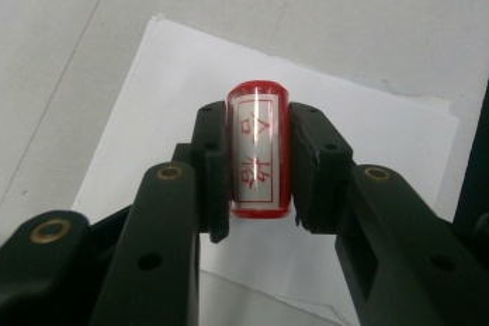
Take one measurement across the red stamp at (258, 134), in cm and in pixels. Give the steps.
Real span ≈ 4.6 cm
Edge pixels: (258, 80), (258, 218)
Span in pixels = 218 − 80 = 138 px
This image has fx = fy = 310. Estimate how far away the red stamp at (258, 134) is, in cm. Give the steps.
Depth = focal length × real span / span in pixels = 310 × 4.6 / 138 = 10.3 cm
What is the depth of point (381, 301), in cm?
6.2
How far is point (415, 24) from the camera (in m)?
0.156
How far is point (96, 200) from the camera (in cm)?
13.9
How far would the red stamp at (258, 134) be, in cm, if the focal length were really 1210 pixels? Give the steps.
Depth = focal length × real span / span in pixels = 1210 × 4.6 / 138 = 40.3 cm
